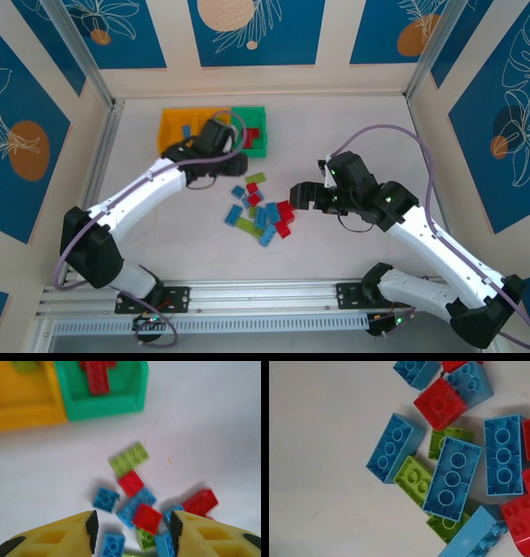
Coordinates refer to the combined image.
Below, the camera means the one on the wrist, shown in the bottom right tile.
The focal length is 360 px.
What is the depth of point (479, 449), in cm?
28.8
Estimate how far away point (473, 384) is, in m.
0.308
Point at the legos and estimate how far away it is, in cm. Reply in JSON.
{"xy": [460, 460], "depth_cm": 29.5}
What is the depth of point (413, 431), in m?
0.338
